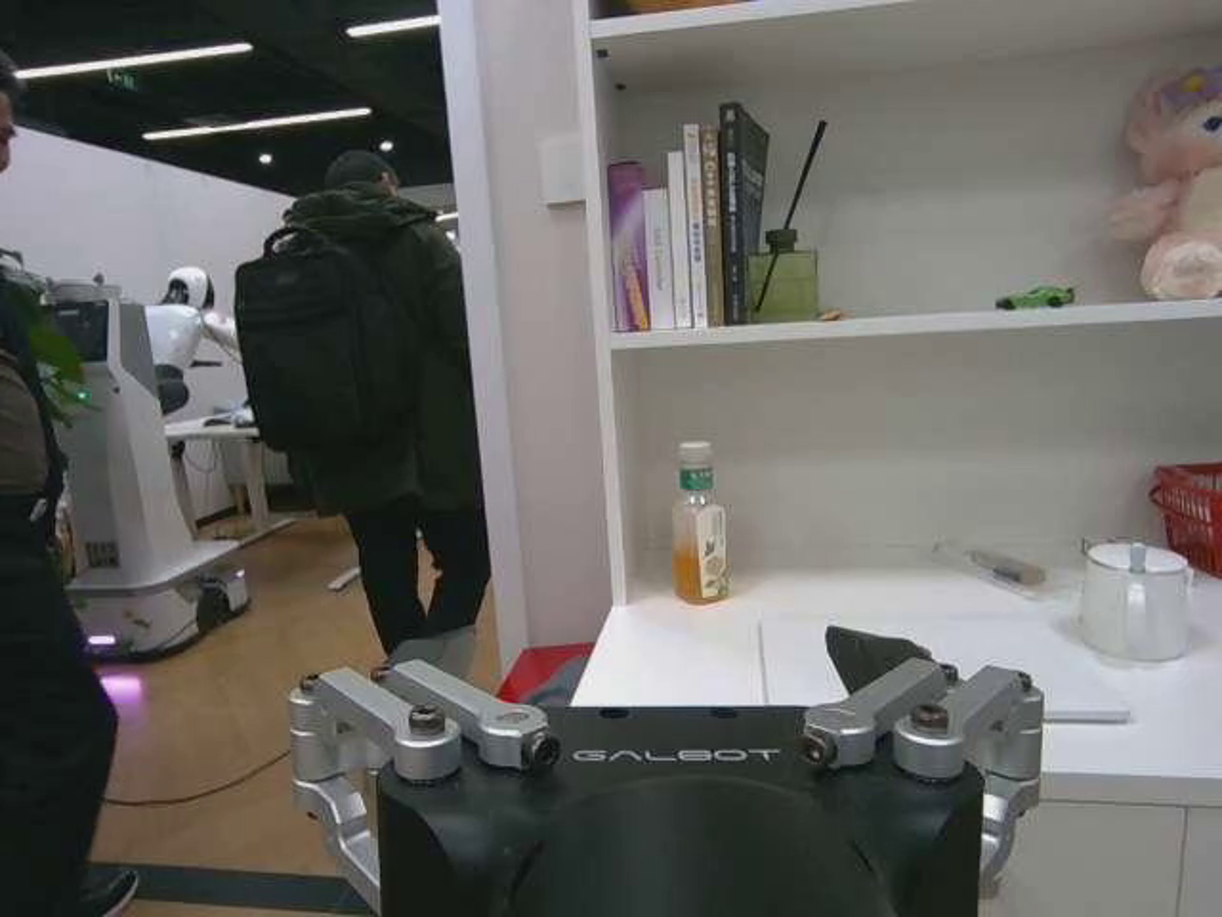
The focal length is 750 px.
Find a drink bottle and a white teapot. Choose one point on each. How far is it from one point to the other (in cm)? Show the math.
Drink bottle: at (697, 528), depth ≈ 92.7 cm
White teapot: at (1137, 598), depth ≈ 72.6 cm
Gap in the image plane ≈ 41.0 cm
Depth gap = 92.7 - 72.6 = 20.1 cm
Straight-line distance = sqrt(gap in the image plane^2 + depth gap^2) = sqrt(41.0^2 + 20.1^2) = 45.7 cm
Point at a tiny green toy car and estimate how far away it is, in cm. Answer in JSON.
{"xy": [1033, 298], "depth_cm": 86.3}
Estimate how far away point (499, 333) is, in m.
1.16
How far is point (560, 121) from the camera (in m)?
1.09
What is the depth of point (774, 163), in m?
1.05
